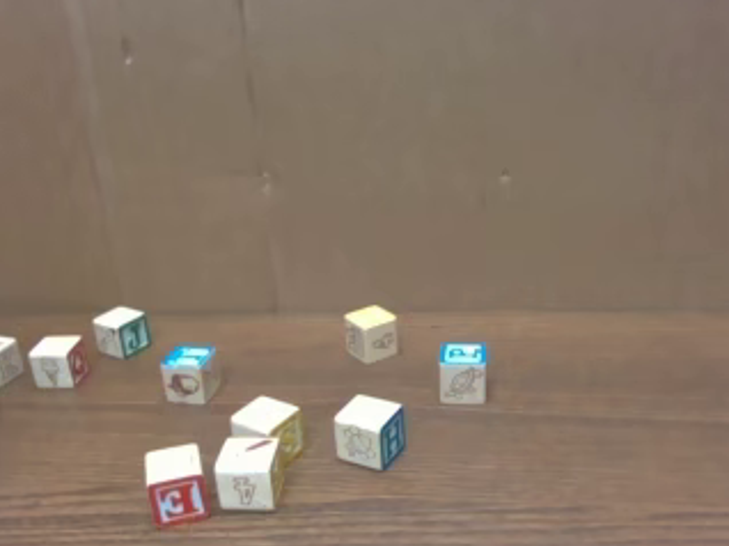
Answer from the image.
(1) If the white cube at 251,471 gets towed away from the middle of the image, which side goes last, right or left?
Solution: Right
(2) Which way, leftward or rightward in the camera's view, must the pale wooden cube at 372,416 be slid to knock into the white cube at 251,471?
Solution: Leftward
